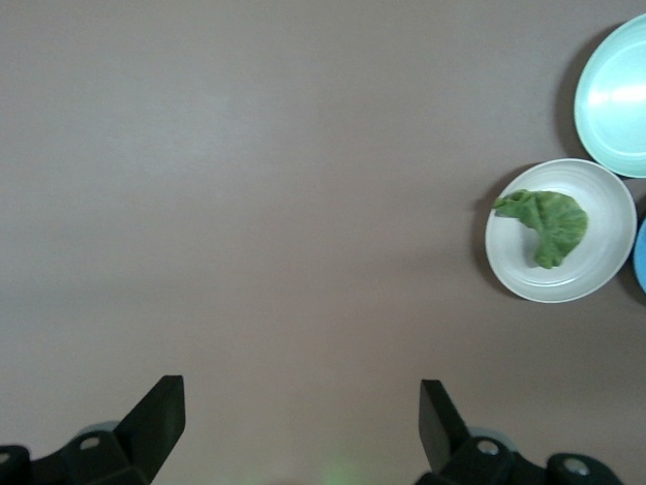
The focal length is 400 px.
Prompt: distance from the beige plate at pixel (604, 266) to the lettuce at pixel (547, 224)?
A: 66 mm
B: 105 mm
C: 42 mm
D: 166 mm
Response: B

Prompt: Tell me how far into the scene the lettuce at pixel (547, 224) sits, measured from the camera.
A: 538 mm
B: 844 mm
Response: A

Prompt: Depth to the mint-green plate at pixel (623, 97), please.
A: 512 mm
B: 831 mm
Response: A

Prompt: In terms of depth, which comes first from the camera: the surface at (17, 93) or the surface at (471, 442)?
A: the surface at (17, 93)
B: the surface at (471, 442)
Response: B

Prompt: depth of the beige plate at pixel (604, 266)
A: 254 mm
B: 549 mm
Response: B

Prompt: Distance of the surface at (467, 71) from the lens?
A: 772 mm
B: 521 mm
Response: B

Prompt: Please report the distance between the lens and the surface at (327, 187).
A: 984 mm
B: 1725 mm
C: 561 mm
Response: C

